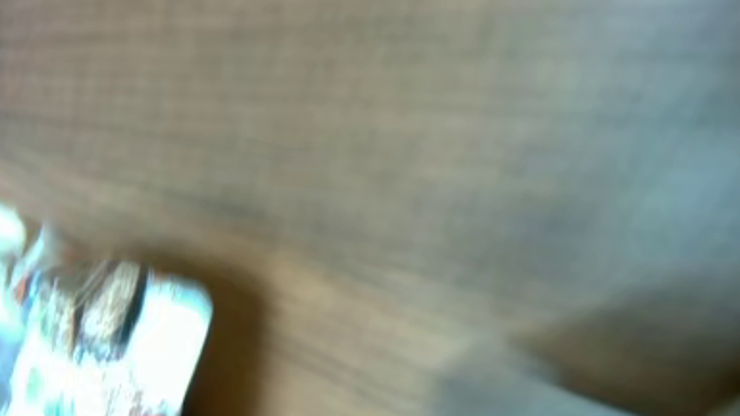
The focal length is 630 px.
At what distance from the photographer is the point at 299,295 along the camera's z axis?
0.137m

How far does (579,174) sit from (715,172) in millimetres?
19

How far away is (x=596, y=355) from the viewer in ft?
0.324

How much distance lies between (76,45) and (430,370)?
0.413 ft

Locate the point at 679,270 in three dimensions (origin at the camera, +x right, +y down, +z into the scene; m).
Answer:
(0.046, 0.009, 0.089)

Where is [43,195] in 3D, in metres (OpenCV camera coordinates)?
(-0.099, -0.004, 0.196)

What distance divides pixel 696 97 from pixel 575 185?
0.84 inches

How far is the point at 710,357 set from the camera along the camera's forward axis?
0.088 metres

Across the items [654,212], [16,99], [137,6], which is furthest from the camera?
[16,99]

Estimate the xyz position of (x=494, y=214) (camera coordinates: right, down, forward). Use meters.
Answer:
(0.021, 0.001, 0.105)

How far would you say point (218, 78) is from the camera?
0.460ft

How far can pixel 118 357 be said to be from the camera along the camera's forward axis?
0.133m

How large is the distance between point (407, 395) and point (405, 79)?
6.2cm

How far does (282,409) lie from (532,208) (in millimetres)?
82

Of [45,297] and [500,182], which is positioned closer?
[500,182]

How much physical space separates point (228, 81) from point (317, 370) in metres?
0.066

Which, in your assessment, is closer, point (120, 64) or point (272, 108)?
point (272, 108)

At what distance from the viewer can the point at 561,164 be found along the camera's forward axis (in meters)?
0.097

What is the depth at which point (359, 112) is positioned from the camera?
0.119m

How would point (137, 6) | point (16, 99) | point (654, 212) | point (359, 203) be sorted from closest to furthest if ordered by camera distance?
point (654, 212)
point (359, 203)
point (137, 6)
point (16, 99)

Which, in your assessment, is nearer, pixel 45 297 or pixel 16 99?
pixel 45 297

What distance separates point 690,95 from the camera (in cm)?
8.4

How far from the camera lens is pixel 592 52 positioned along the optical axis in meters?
0.091
